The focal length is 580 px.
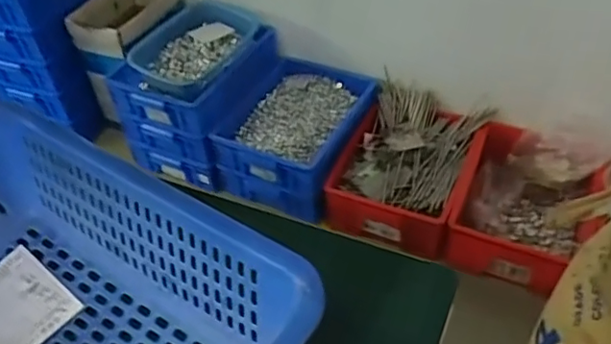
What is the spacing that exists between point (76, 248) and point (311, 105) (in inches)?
50.71

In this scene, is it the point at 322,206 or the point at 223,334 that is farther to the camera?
the point at 322,206

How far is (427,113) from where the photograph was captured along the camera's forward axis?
1762mm

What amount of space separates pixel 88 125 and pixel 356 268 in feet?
5.27

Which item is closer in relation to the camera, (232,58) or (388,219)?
(388,219)

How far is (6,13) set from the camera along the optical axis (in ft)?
5.38

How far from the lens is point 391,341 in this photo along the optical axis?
515 millimetres

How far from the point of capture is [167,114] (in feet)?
5.21

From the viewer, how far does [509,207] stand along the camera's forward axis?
152.9 cm

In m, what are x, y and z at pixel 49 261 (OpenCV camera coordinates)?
(-0.225, 0.079, 0.512)

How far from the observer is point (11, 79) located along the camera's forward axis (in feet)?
5.88

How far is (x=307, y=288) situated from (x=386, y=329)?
0.626 feet

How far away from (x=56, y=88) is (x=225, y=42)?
20.84 inches

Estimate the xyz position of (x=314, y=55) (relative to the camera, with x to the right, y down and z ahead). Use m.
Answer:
(0.033, -0.418, 2.085)

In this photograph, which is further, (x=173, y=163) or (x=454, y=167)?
(x=173, y=163)

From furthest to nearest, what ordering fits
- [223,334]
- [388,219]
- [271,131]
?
[271,131], [388,219], [223,334]

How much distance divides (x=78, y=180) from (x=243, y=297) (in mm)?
169

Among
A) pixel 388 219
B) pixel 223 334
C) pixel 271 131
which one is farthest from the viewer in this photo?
pixel 271 131

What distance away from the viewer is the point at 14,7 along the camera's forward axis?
162.0cm

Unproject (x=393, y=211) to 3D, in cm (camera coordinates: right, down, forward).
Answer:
(21.2, 9.6, 140.0)

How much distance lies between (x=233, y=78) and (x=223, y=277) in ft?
4.50

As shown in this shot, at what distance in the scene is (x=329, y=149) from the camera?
1571 mm

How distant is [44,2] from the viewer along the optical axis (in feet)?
5.62
